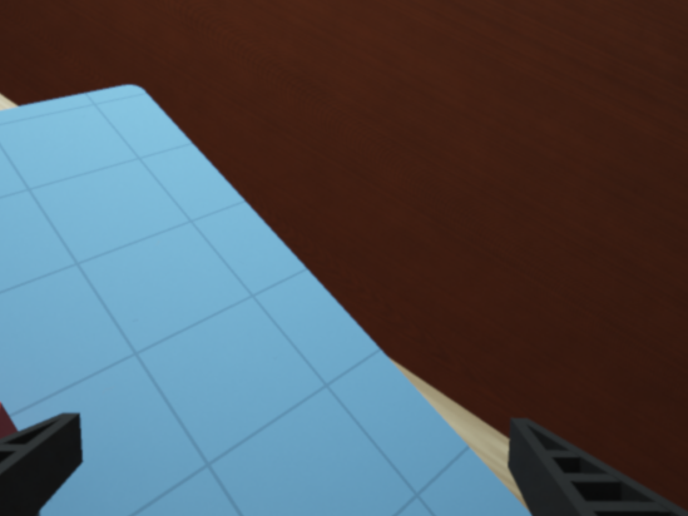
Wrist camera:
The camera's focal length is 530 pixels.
### Depth reading at the spot at (539, 366)? In inches, please. No need to be exact.
27

### What's the range from the camera to the spot at (62, 393)? In inches, please. No need to be exact.
8

### What's the straight distance from the spot at (290, 15) over to the spot at (471, 33)? In inches, please. No need to be exact.
9

### am i right that the spot at (290, 15) is further from camera than the spot at (143, 372)
Return a boolean.
true

### what's the real distance the spot at (539, 366) to the spot at (143, 372)
In inches, please. No need to be exact.
23

### In this picture, how far from the camera is the spot at (356, 299)? In inches, please. No need to be exact.
33

### what depth is the spot at (471, 33) at
In inches, please. No need to be exact.
20

### Estimate how far from the lens the spot at (183, 326) is. In inches, please. No need to be exact.
9

